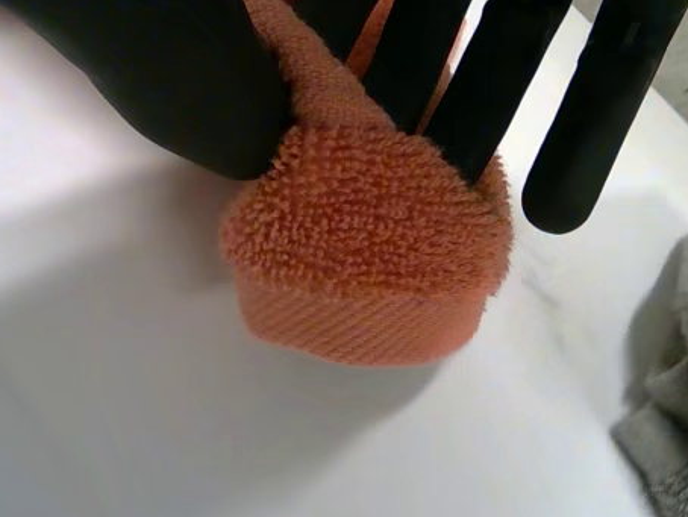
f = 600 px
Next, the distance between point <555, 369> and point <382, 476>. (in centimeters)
7.7
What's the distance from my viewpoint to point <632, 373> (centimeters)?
20.5
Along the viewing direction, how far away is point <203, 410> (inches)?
4.8
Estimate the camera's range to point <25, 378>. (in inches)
4.3
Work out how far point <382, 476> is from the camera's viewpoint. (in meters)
0.136
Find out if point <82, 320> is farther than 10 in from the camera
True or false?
false
